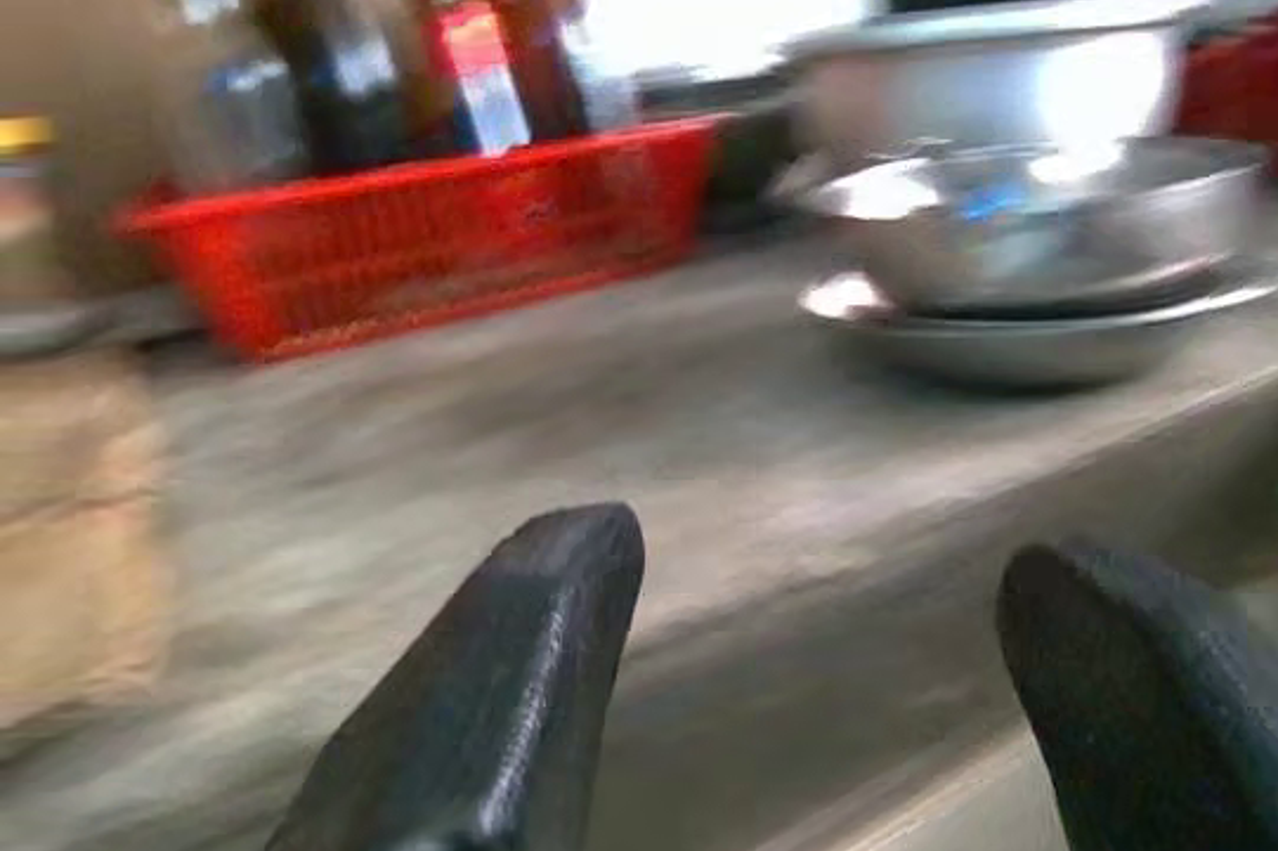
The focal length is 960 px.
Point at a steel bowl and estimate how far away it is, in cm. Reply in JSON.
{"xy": [1078, 69], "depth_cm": 49.1}
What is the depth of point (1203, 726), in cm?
6.6
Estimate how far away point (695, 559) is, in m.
0.252
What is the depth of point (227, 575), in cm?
27.0
